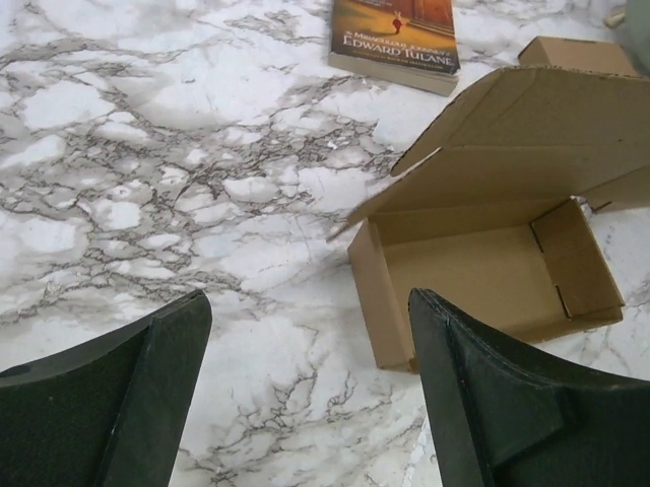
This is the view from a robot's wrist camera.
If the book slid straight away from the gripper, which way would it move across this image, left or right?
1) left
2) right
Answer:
2
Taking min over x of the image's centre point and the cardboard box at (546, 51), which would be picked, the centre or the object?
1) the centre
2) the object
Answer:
1
